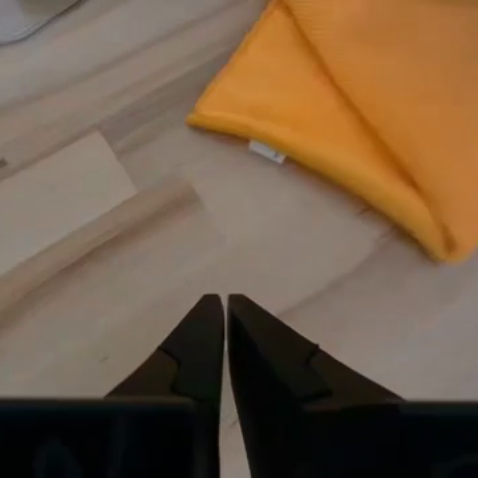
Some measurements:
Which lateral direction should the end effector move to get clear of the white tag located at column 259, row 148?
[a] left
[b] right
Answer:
a
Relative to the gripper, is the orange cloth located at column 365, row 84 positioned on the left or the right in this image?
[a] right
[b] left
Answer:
a
